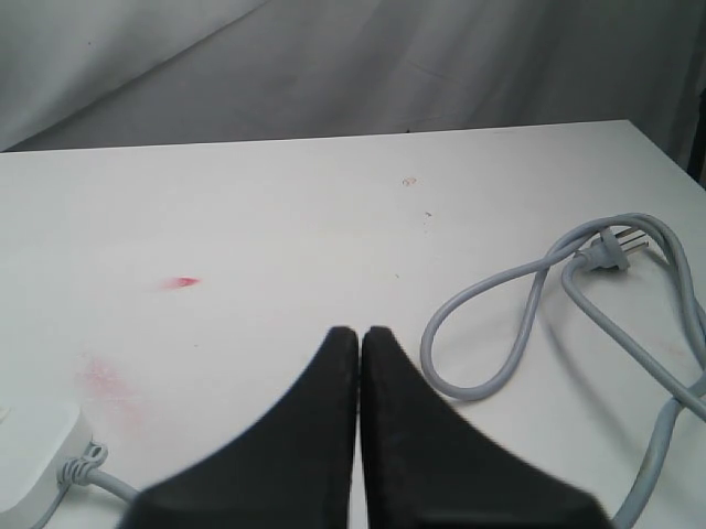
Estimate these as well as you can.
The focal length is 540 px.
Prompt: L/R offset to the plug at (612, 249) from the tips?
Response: 0.191 m right, roughly.

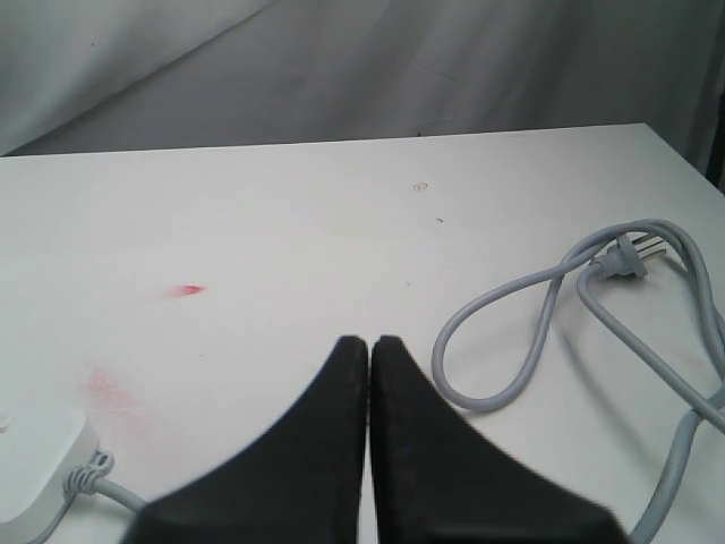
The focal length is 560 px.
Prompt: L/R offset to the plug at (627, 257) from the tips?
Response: 0.190 m right, roughly.

